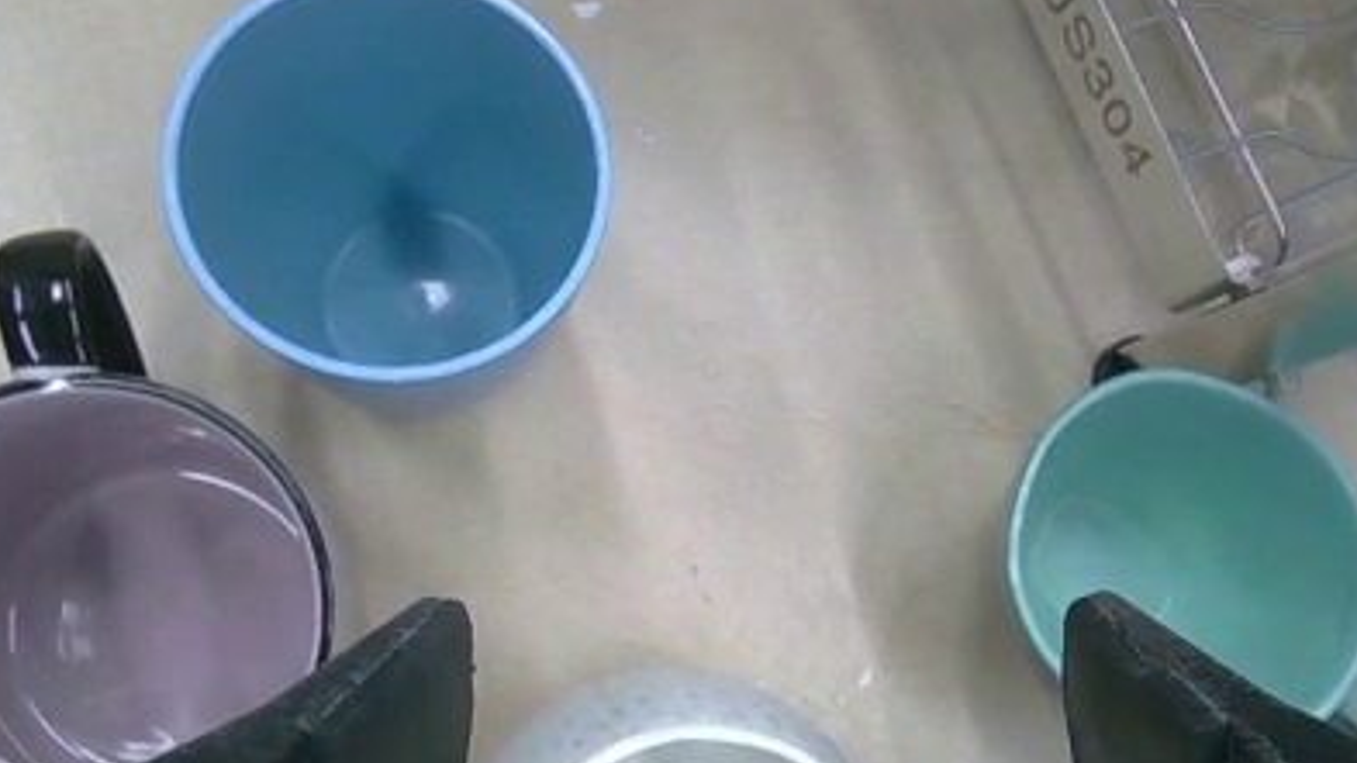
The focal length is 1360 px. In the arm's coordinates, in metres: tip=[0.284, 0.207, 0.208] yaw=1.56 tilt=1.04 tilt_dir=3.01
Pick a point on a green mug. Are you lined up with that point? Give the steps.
Green mug: at (1179, 495)
Spot straight below the gripper: (615, 643)
Gap right in the image ≈ 0.145 m
Gap up in the image ≈ 0.039 m
Image right, in the arm's axes = (cos(yaw), sin(yaw)) = (cos(1.56), sin(1.56)) = (0.011, 1.000)
Image up, in the arm's axes = (-sin(yaw), cos(yaw)) = (-1.000, 0.011)
Move = gap right × image right + gap up × image up = 0.145 × (0.011, 1.000) + 0.039 × (-1.000, 0.011) = (-0.037, 0.145) m
Target = tip + move = (0.284, 0.207) + (-0.037, 0.145) = (0.247, 0.352) m
Length of the move = √((-0.037)² + 0.145²) = 0.150 m
Lined up (within 0.02 m)? 0.150 ≥ 0.02, so no
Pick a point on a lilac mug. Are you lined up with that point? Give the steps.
Lilac mug: at (74, 578)
Spot straight below the gripper: (615, 643)
Gap right in the image ≈ -0.122 m
Gap up in the image ≈ 0.015 m
Image right, in the arm's axes = (cos(yaw), sin(yaw)) = (cos(1.56), sin(1.56)) = (0.011, 1.000)
Image up, in the arm's axes = (-sin(yaw), cos(yaw)) = (-1.000, 0.011)
Move = gap right × image right + gap up × image up = -0.122 × (0.011, 1.000) + 0.015 × (-1.000, 0.011) = (-0.016, -0.122) m
Target = tip + move = (0.284, 0.207) + (-0.016, -0.122) = (0.268, 0.085) m
Length of the move = √((-0.016)² + (-0.122)²) = 0.123 m
Lined up (within 0.02 m)? 0.123 ≥ 0.02, so no
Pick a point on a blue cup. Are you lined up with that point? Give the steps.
Blue cup: at (388, 181)
Spot straight below the gripper: (615, 643)
Gap right in the image ≈ -0.058 m
Gap up in the image ≈ 0.111 m
Image right, in the arm's axes = (cos(yaw), sin(yaw)) = (cos(1.56), sin(1.56)) = (0.011, 1.000)
Image up, in the arm's axes = (-sin(yaw), cos(yaw)) = (-1.000, 0.011)
Move = gap right × image right + gap up × image up = -0.058 × (0.011, 1.000) + 0.111 × (-1.000, 0.011) = (-0.112, -0.057) m
Target = tip + move = (0.284, 0.207) + (-0.112, -0.057) = (0.172, 0.150) m
Length of the move = √((-0.112)² + (-0.057)²) = 0.126 m
Lined up (within 0.02 m)? 0.126 ≥ 0.02, so no
